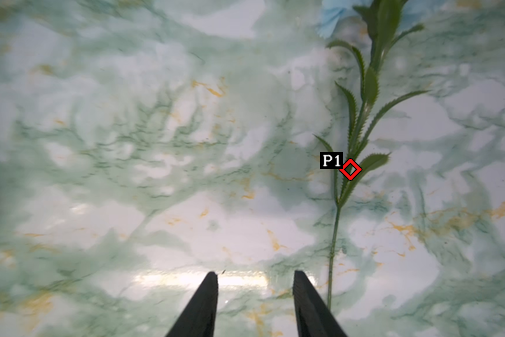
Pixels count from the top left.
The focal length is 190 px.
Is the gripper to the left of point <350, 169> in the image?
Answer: Yes
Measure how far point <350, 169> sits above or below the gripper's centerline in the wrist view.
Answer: 0.9 in up
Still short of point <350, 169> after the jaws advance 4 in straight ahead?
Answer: No
